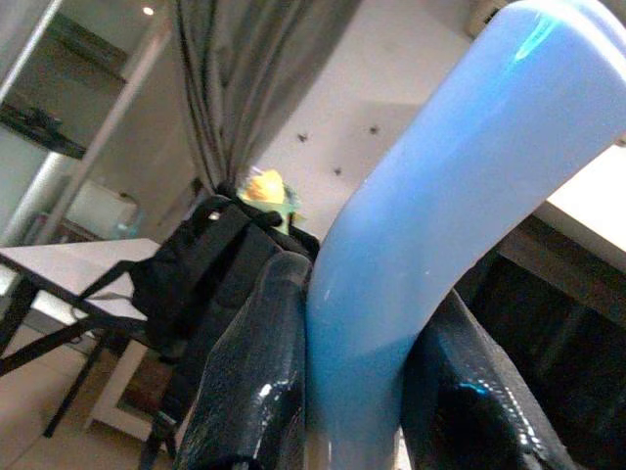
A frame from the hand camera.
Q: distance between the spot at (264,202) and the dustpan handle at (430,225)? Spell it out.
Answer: Fifty-seven centimetres
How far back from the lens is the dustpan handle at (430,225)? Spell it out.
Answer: Six centimetres
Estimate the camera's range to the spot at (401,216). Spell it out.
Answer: Six centimetres
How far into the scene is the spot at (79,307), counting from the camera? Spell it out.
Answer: Sixty-two centimetres
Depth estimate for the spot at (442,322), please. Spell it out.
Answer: Seven centimetres
